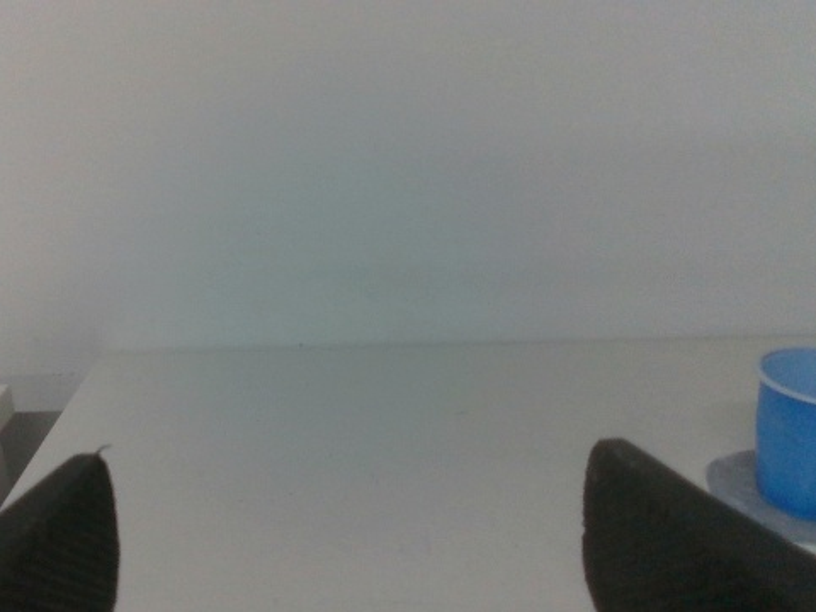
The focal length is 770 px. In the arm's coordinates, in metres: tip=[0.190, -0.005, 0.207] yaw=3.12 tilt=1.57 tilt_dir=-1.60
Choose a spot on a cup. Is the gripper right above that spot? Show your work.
Cup: pixel (811, 434)
Where the gripper would land: below the picture
Gap right in the picture ≈ 0.241 m
Gap up in the picture ≈ 0.234 m
Picture right, in the arm's axes = (cos(yaw), sin(yaw)) = (cos(3.12), sin(3.12)) = (-1.000, 0.022)
Picture up, in the arm's axes = (-sin(yaw), cos(yaw)) = (-0.022, -1.000)
Move = gap right · picture right + gap up · picture up = 0.241 · (-1.000, 0.022) + 0.234 · (-0.022, -1.000) = (-0.246, -0.229) m
New position = tip + move = (0.190, -0.005) + (-0.246, -0.229) = (-0.056, -0.234) m
Distance to move = √((-0.246)² + (-0.229)²) = 0.336 m
Lined up (within 0.02 m)? 0.336 ≥ 0.02, so no
